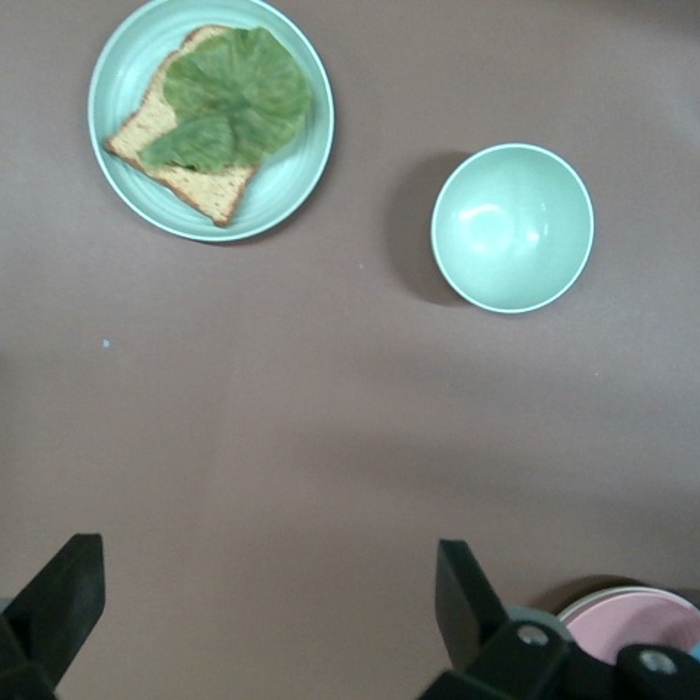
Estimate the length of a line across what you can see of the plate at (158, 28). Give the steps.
Actual size ≈ 19.8 cm
Edge pixels: (89, 121), (333, 121)
Apparent size = 333 - 89 = 244 px
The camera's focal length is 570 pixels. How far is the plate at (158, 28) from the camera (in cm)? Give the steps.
Depth = focal length · actual size / apparent size = 570 · 19.8 / 244 = 46.3 cm
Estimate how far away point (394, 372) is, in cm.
51.6
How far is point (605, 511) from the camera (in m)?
0.545
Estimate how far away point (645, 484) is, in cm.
54.4
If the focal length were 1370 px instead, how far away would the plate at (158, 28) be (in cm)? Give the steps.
Depth = focal length · actual size / apparent size = 1370 · 19.8 / 244 = 111.2 cm
